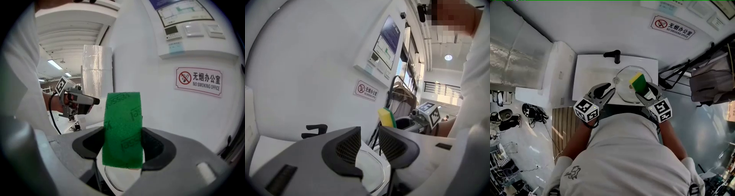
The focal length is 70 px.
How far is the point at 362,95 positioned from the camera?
0.53 meters

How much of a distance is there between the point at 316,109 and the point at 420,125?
0.49 m

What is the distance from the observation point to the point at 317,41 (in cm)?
23.4

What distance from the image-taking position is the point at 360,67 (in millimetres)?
416

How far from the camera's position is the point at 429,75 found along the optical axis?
3821mm

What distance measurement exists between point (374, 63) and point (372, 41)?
0.18 metres

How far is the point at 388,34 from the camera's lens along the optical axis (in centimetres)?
50.7

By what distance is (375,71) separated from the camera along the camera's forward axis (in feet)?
1.66

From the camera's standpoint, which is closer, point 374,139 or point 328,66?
point 328,66

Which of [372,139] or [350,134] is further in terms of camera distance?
[372,139]

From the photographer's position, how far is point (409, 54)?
1.63m

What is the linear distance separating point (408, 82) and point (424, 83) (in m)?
3.18

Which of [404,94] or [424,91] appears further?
[424,91]

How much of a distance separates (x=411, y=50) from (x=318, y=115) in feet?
13.15

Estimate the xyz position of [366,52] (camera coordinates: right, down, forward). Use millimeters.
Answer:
(-8, -323, 409)

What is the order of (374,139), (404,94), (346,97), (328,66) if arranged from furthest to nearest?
(404,94)
(374,139)
(346,97)
(328,66)

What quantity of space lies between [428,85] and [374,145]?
17.987ft

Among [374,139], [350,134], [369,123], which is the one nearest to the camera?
[350,134]

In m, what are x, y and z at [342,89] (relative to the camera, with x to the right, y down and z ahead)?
(-0.164, -0.052, 0.417)

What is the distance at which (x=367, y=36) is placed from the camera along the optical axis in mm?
409

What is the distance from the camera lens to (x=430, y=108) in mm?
183

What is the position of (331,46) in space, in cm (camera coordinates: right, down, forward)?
(-21.1, -29.2, 29.3)

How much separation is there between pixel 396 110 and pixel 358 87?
641mm
